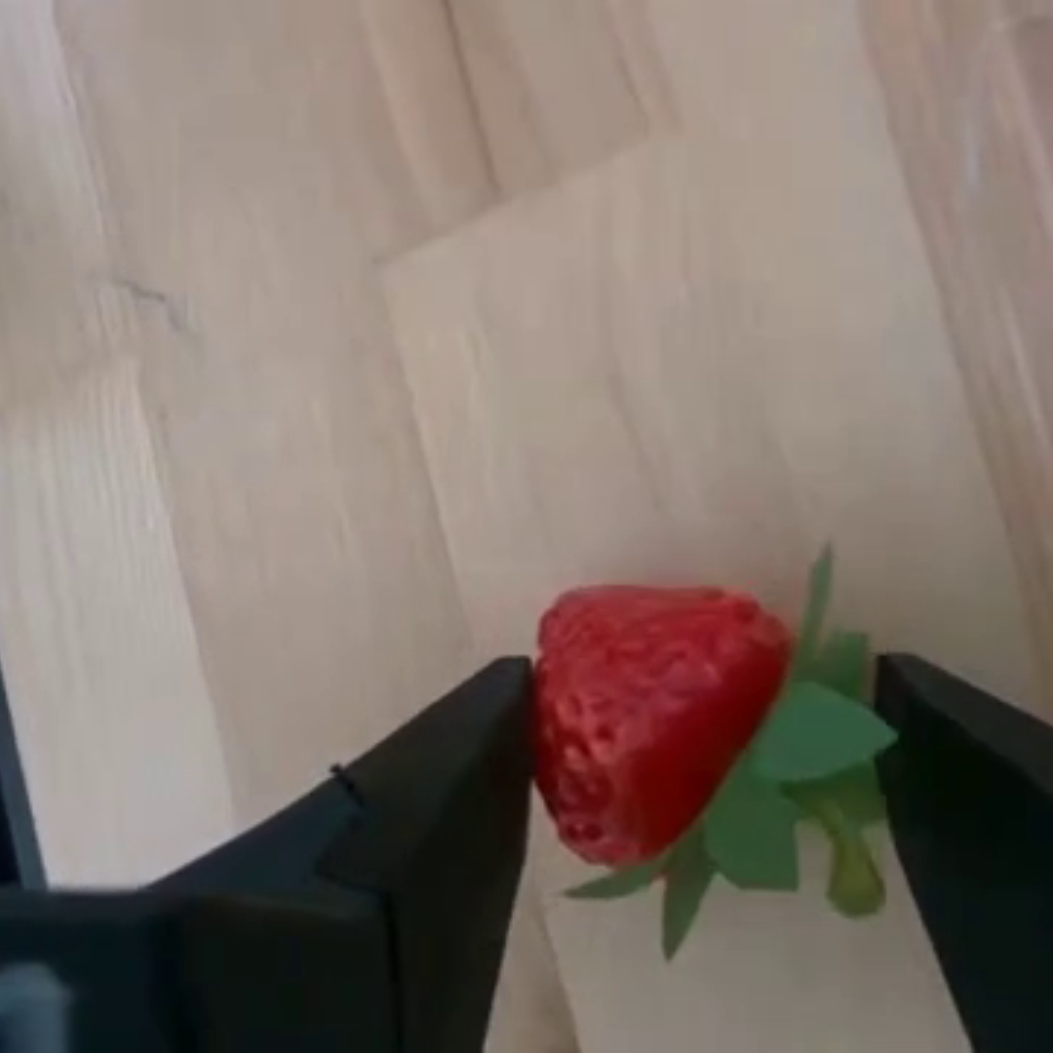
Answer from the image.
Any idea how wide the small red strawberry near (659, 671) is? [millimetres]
Roughly 22 millimeters.
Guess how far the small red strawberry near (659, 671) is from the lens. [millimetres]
92 millimeters.
